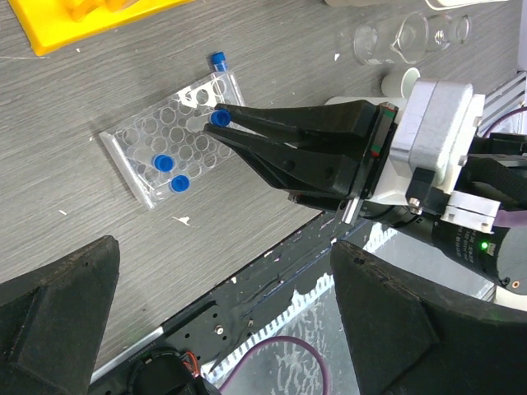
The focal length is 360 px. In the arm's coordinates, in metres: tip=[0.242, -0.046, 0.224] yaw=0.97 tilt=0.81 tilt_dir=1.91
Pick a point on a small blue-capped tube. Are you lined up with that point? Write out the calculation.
Small blue-capped tube: pixel (163, 160)
Spot straight below the gripper: (103, 171)
Error right in the image ≈ 0.024 m
Error up in the image ≈ 0.018 m
Image right, in the arm's axes = (cos(yaw), sin(yaw)) = (cos(0.97), sin(0.97)) = (0.565, 0.825)
Image up, in the arm's axes = (-sin(yaw), cos(yaw)) = (-0.825, 0.565)
Move = error right × image right + error up × image up = 0.024 × (0.565, 0.825) + 0.018 × (-0.825, 0.565) = (-0.001, 0.030) m
Goal = tip + move = (0.242, -0.046) + (-0.001, 0.030) = (0.241, -0.016) m
Distance to move = √((-0.001)² + 0.030²) = 0.030 m
Lined up (within 0.02 m)? 0.030 ≥ 0.02, so no
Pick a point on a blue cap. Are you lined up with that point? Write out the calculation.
Blue cap: pixel (179, 184)
Spot straight below the gripper: (103, 171)
Error right in the image ≈ 0.040 m
Error up in the image ≈ -0.003 m
Image right, in the arm's axes = (cos(yaw), sin(yaw)) = (cos(0.97), sin(0.97)) = (0.565, 0.825)
Image up, in the arm's axes = (-sin(yaw), cos(yaw)) = (-0.825, 0.565)
Move = error right × image right + error up × image up = 0.040 × (0.565, 0.825) + (-0.003) × (-0.825, 0.565) = (0.025, 0.031) m
Goal = tip + move = (0.242, -0.046) + (0.025, 0.031) = (0.267, -0.015) m
Distance to move = √(0.025² + 0.031²) = 0.040 m
Lined up (within 0.02 m)? 0.040 ≥ 0.02, so no
